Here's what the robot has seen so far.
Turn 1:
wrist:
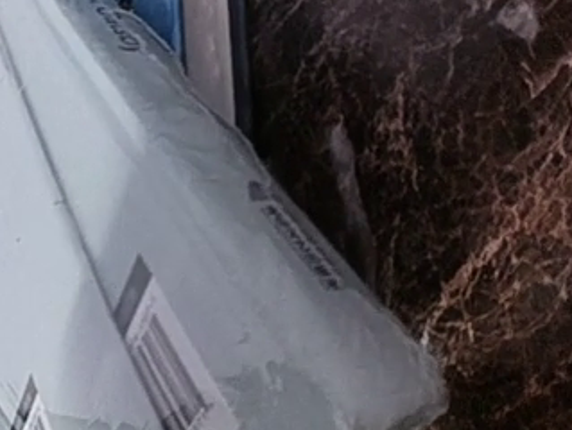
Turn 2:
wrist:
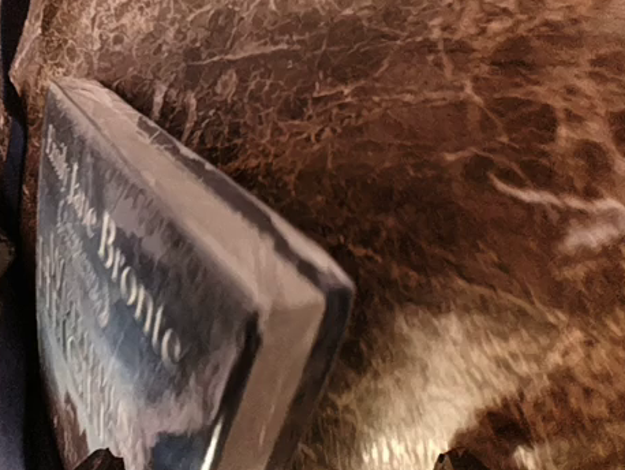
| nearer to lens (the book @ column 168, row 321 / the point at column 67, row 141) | book @ column 168, row 321 |
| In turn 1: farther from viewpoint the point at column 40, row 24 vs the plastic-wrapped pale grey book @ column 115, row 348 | point at column 40, row 24 |
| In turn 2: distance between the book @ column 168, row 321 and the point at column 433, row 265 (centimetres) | 5.4 |
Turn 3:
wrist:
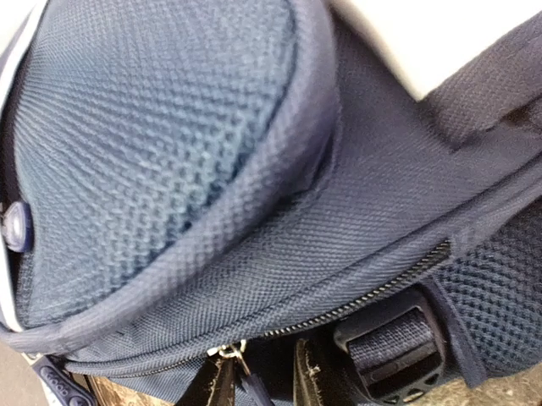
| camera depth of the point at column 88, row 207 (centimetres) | 5.2 |
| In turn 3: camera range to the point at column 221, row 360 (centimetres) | 7.5 |
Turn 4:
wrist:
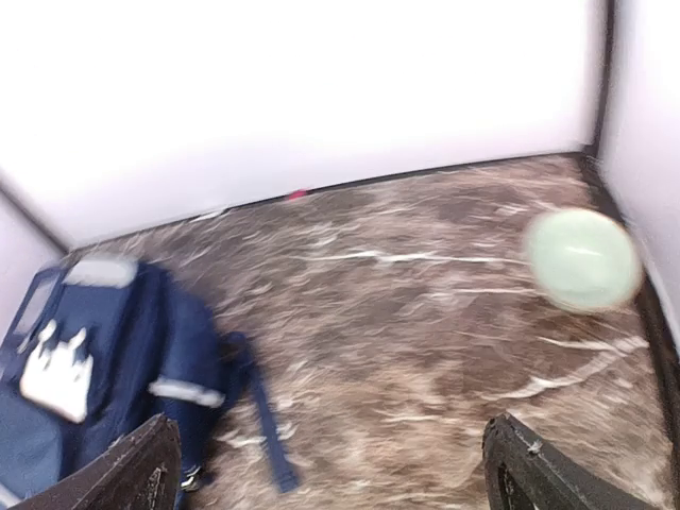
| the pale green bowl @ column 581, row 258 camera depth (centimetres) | 32.0 |
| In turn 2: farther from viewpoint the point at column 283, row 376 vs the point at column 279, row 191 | point at column 279, row 191 |
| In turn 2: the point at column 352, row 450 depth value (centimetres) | 11.5 |
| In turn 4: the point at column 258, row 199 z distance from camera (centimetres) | 63.7 |
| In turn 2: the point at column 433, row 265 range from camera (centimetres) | 9.5 |
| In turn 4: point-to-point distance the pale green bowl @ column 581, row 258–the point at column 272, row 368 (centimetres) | 36.4 |
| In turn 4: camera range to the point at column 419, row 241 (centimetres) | 44.8 |
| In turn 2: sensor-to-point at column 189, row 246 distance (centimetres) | 6.8 |
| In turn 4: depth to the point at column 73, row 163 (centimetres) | 59.3 |
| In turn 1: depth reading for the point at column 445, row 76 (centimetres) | 10.4 |
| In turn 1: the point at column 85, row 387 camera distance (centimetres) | 10.7 |
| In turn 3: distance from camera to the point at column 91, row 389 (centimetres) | 21.3 |
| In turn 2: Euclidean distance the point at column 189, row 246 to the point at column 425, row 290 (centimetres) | 5.2 |
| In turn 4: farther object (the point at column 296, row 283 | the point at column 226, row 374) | point at column 296, row 283 |
